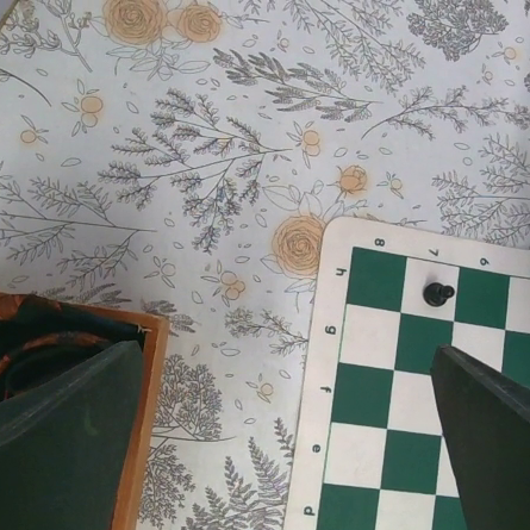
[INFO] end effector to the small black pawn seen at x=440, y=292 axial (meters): 0.127
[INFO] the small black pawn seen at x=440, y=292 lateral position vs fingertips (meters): right by 0.093
